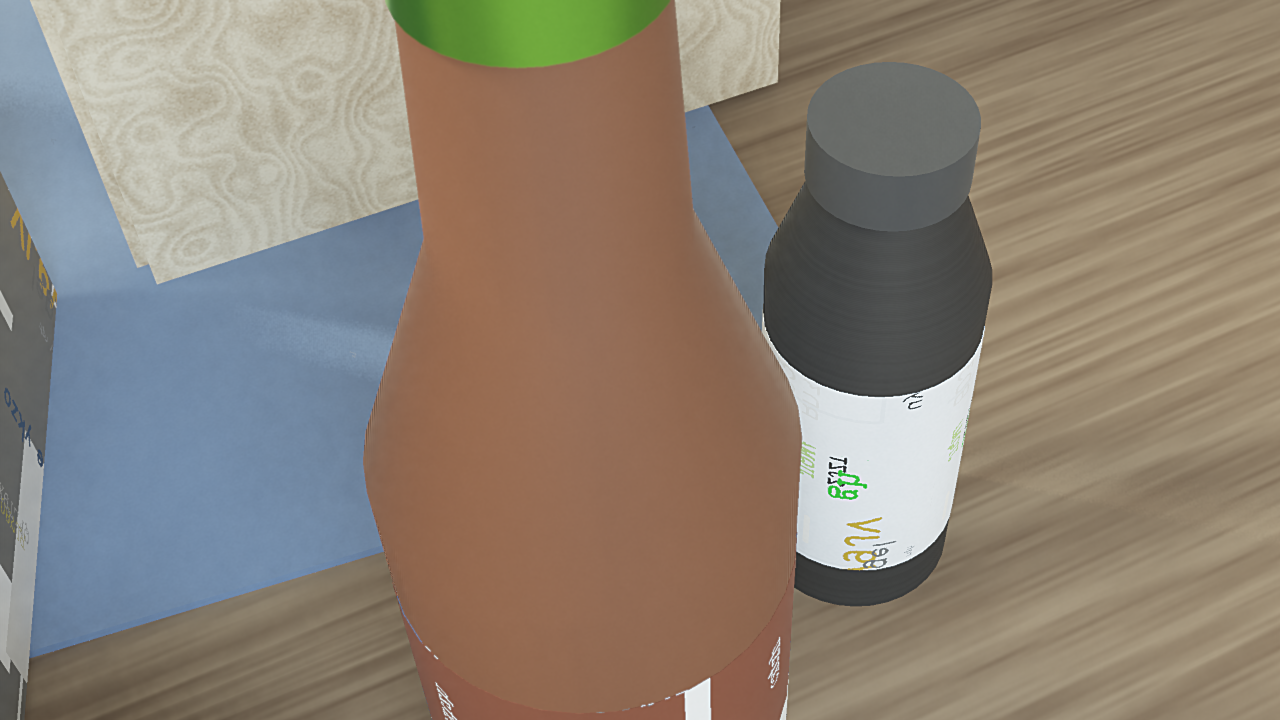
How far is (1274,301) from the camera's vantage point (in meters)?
0.41

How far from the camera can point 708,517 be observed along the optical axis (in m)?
0.20

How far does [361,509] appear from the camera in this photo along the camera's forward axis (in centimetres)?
38.0

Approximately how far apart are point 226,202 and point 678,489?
10.20 inches

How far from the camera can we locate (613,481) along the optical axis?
191mm

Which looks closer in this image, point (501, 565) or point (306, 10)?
point (501, 565)

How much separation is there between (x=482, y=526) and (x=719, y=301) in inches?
1.57

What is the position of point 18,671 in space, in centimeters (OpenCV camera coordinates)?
(-13.4, 6.7, 34.8)

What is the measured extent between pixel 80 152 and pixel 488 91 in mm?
345

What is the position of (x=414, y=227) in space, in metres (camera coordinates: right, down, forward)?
(-0.062, -0.036, 0.441)

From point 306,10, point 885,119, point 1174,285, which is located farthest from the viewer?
point 1174,285

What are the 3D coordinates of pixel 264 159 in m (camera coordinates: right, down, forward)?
(-0.097, -0.052, 0.416)

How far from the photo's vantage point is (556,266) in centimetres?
17.3

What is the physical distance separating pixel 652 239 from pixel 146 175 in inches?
10.34

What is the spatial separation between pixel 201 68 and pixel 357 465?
103 millimetres

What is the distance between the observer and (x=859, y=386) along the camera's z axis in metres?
0.30

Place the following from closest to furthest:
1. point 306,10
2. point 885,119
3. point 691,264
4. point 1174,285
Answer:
point 691,264 < point 885,119 < point 306,10 < point 1174,285

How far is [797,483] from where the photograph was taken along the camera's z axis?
216 mm

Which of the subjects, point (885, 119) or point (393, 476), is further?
point (885, 119)

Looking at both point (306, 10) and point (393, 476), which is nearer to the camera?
point (393, 476)

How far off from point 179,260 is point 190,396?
4.4 centimetres

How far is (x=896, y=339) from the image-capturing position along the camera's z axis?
0.961 feet

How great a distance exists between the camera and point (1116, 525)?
1.219 ft
